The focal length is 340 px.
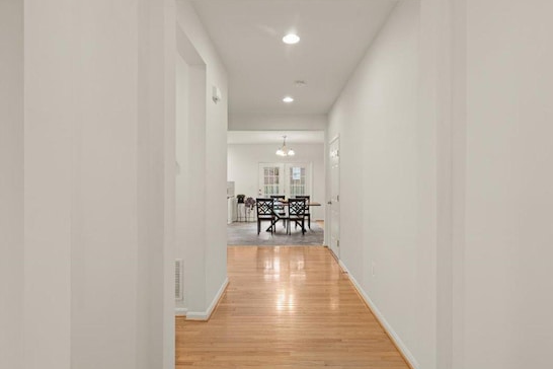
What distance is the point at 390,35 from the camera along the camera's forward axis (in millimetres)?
2724

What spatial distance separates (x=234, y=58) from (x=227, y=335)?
2.76 m

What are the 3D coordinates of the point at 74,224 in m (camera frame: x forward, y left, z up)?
(1.12, 0.65, -0.13)

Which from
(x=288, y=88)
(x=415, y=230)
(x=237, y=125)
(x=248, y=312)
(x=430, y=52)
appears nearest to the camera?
(x=430, y=52)

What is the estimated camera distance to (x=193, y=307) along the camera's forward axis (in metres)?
3.05

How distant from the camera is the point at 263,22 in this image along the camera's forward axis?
9.44 feet

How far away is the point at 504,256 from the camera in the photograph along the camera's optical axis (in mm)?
1274

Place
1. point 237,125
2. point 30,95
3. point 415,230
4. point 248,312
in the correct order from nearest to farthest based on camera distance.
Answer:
1. point 30,95
2. point 415,230
3. point 248,312
4. point 237,125

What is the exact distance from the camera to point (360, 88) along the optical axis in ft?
12.4

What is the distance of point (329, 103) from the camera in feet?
18.6

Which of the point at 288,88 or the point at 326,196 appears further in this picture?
the point at 326,196

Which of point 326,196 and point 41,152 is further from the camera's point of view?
point 326,196

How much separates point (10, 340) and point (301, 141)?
10086 millimetres

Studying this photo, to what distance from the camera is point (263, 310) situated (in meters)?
3.21

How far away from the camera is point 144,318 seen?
167 centimetres

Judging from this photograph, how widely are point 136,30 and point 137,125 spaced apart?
1.43 ft

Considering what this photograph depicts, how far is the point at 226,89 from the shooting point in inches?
160

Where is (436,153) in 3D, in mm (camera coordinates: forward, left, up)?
(1666, -810, 156)

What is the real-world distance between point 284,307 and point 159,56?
2515mm

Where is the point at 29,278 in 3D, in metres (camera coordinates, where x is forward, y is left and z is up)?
(1.07, 0.76, -0.29)

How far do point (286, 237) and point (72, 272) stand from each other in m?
6.74

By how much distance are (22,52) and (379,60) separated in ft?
8.66

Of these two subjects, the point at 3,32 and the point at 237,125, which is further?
the point at 237,125
